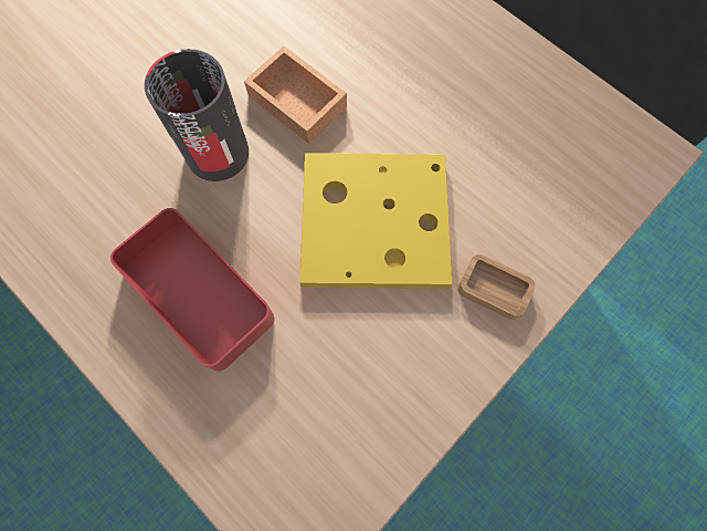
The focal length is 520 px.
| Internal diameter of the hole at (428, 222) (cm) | 2.2 |
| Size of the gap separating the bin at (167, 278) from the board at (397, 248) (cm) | 4.1 |
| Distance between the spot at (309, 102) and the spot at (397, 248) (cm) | 22.1 |
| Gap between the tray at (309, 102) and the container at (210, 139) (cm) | 4.3 |
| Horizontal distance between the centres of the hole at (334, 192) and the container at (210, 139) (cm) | 15.3 |
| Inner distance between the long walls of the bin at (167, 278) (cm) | 8.1 |
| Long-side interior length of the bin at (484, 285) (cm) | 6.1 |
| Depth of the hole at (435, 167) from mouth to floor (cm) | 1.5 |
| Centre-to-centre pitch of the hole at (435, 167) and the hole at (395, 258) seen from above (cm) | 12.1 |
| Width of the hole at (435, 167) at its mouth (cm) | 1.1 |
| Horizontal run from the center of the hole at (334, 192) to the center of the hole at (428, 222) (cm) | 11.1 |
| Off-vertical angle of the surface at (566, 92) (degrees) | 90 |
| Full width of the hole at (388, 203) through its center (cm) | 1.4 |
